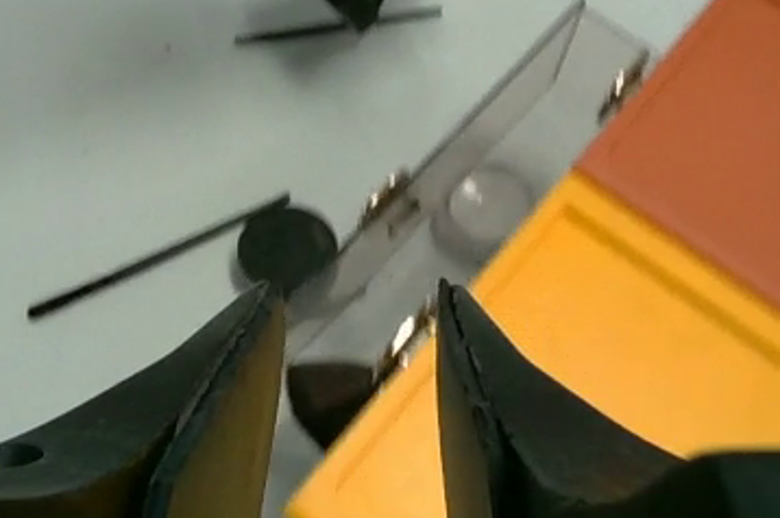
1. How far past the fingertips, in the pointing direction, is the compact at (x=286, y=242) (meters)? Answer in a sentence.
The compact at (x=286, y=242) lies ahead of the gripper tips, along the gripper axis, by 0.237 m.
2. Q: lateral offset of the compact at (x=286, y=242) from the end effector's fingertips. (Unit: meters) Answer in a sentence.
To line the gripper up with the compact at (x=286, y=242), it needs to move 0.062 m left.
